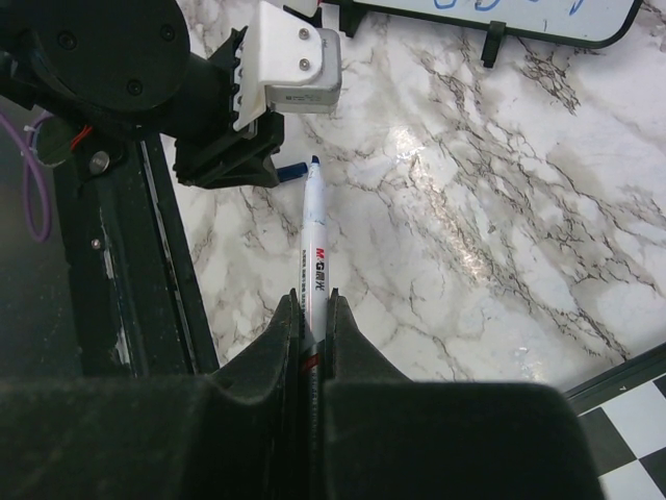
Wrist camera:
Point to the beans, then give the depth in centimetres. I can't see the beans here.
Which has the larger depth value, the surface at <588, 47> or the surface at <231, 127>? the surface at <588, 47>
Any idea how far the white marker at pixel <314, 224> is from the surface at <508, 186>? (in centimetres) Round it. approx 25 cm
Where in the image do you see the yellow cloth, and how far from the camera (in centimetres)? No yellow cloth in view, so I can't say.
